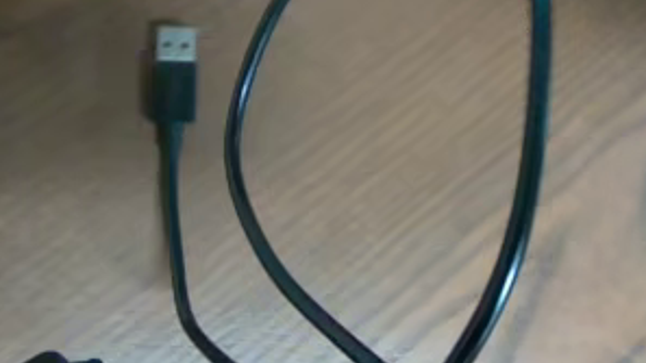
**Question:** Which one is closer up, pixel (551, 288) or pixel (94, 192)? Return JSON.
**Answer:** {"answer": "pixel (94, 192)"}

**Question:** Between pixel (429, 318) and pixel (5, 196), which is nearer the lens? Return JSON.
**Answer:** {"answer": "pixel (5, 196)"}

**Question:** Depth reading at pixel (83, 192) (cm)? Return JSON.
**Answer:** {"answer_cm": 23.8}

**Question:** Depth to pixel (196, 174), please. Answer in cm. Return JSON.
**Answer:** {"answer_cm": 25.0}

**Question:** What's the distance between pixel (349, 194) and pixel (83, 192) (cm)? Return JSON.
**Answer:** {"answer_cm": 9.2}

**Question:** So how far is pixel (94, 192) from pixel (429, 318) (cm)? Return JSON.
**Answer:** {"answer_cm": 13.0}

